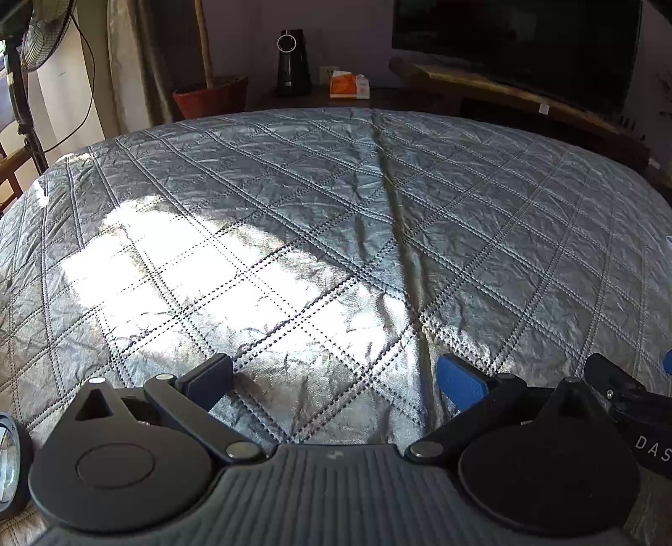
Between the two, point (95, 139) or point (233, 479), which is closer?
point (233, 479)

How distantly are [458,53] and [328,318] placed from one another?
41.49 inches

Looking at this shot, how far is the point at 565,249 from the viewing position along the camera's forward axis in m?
0.217

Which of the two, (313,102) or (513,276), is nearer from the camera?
(513,276)

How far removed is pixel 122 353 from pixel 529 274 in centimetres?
27.6

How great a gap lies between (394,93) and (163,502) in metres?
1.197

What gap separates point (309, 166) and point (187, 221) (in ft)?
0.419

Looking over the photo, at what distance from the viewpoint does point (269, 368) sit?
15.1 cm

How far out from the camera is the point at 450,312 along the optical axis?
0.174m

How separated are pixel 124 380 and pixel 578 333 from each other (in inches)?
11.17

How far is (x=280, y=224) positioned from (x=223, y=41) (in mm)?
1234

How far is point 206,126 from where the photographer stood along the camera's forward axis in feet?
1.260

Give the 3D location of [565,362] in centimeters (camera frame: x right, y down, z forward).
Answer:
(14.1, 4.7, 14.7)

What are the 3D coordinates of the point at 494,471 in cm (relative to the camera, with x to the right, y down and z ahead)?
(3.2, 3.7, 4.9)

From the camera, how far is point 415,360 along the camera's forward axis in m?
0.153

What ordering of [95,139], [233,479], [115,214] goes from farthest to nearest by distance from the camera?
[95,139]
[115,214]
[233,479]

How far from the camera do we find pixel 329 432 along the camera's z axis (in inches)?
5.13

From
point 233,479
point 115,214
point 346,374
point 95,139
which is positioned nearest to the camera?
point 233,479

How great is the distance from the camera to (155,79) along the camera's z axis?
0.755 meters

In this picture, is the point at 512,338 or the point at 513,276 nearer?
the point at 512,338

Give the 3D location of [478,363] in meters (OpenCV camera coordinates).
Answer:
(0.078, 0.042, 0.152)

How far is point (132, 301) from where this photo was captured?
0.179 m

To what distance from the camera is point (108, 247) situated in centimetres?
21.7
